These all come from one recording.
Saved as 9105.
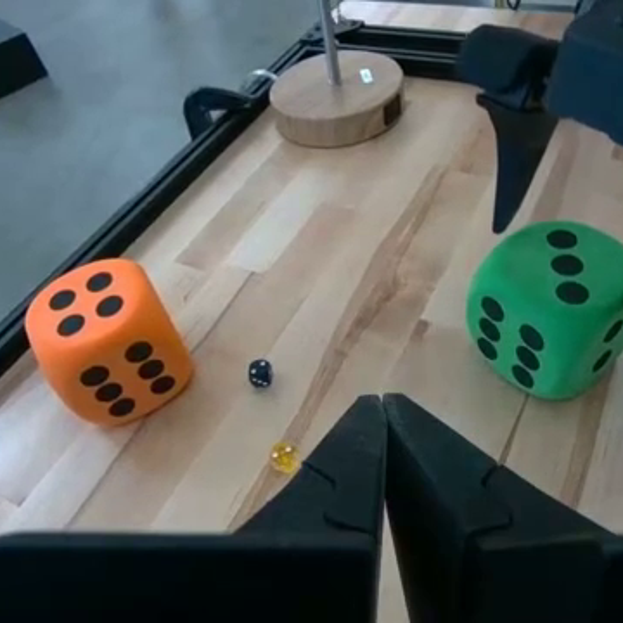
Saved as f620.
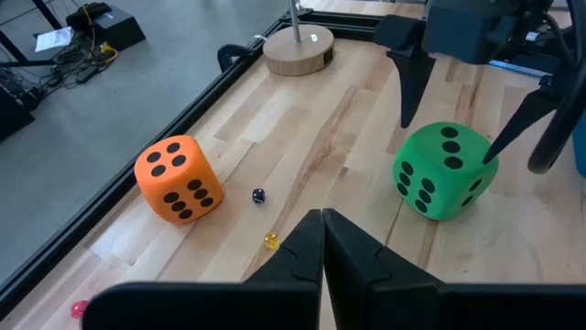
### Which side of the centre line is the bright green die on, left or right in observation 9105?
right

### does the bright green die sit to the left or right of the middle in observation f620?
right

